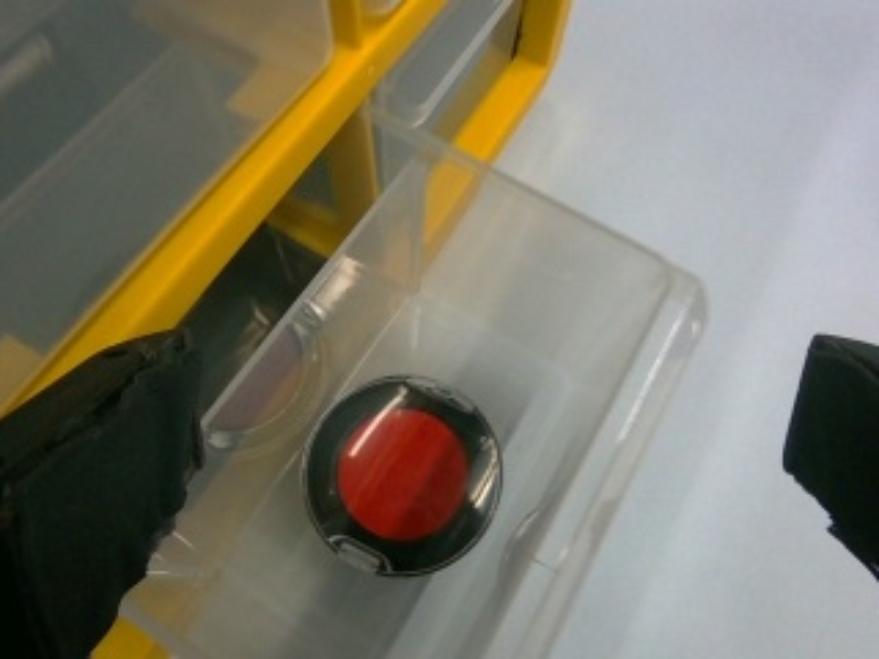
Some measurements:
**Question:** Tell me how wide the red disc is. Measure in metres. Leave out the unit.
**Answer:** 0.039

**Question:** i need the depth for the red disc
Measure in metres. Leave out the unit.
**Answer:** 0.182

